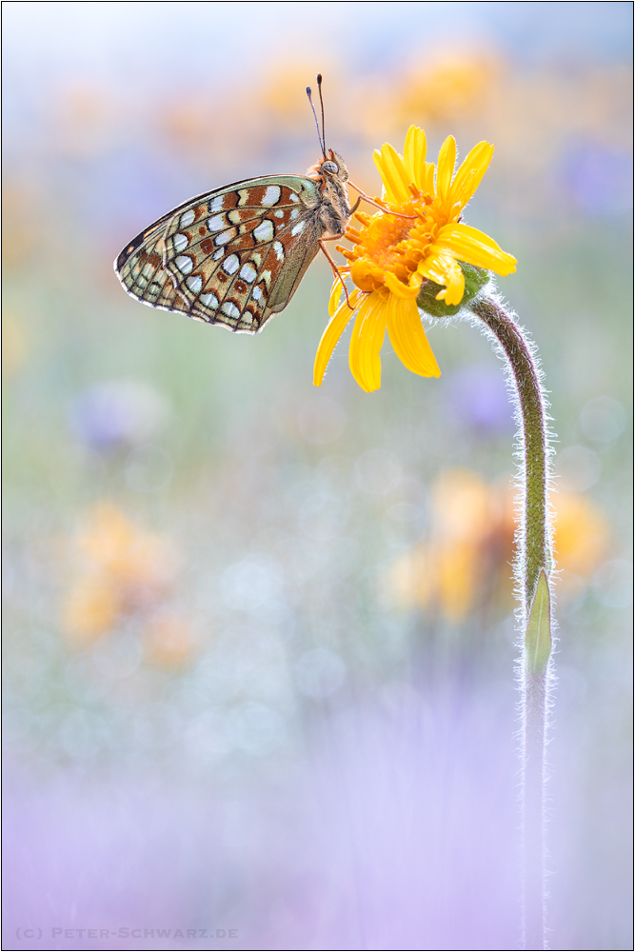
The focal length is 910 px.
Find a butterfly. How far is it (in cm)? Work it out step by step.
Position in the image: (240, 245)
Edge pixels: (135, 298), (354, 186)
Size in pixels = √((354 - 135)² + (298 - 186)²) = 246 px
Physical size ≈ 4.1 cm
Depth = focal length · physical size / size in pixels = 910 · 4.1 / 246 = 15.2 cm
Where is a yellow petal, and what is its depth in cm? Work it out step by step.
Position in the image: (368, 342)
Edge pixels: (363, 389), (375, 291)
Size in pixels = √((375 - 363)² + (389 - 291)²) = 99 px
Physical size ≈ 1.4 cm
Depth = focal length · physical size / size in pixels = 910 · 1.4 / 99 = 12.9 cm
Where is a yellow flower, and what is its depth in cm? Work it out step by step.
Position in the image: (408, 257)
Edge pixels: (357, 381), (454, 141)
Size in pixels = √((454 - 357)² + (381 - 141)²) = 259 px
Physical size ≈ 3.6 cm
Depth = focal length · physical size / size in pixels = 910 · 3.6 / 259 = 12.6 cm
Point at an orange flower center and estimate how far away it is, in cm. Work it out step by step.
Position in the image: (391, 242)
Edge pixels: (353, 280), (433, 199)
Size in pixels = √((433 - 353)² + (280 - 199)²) = 114 px
Physical size ≈ 1.6 cm
Depth = focal length · physical size / size in pixels = 910 · 1.6 / 114 = 12.8 cm
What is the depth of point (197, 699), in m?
0.208
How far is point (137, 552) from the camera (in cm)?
21.2
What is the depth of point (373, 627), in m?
0.207
